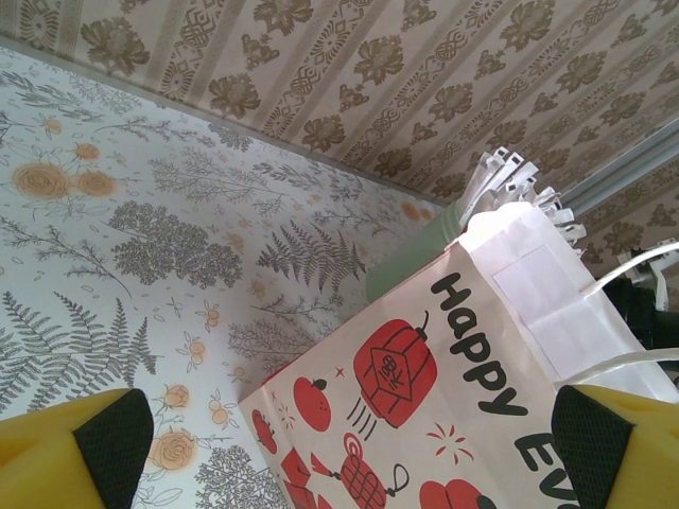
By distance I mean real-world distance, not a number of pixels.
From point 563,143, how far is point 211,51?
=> 23.9 inches
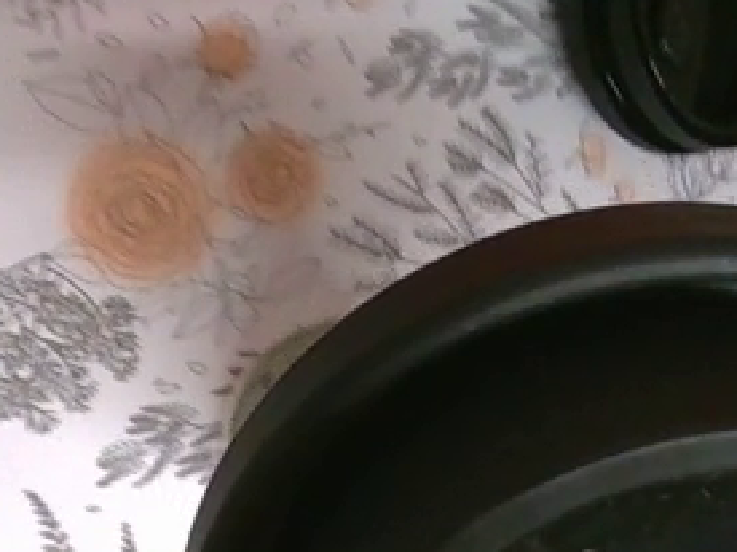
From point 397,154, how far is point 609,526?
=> 10.2 inches
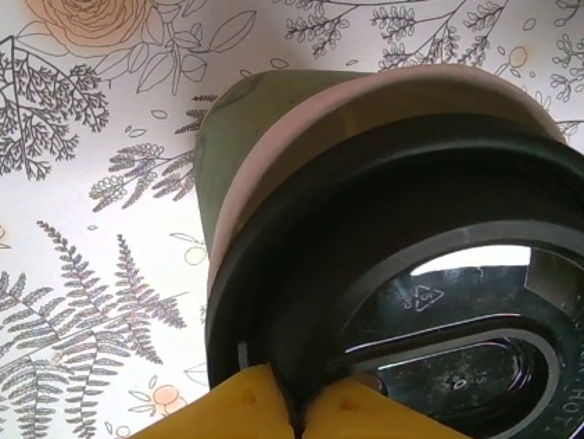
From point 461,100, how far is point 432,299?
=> 1.5 inches
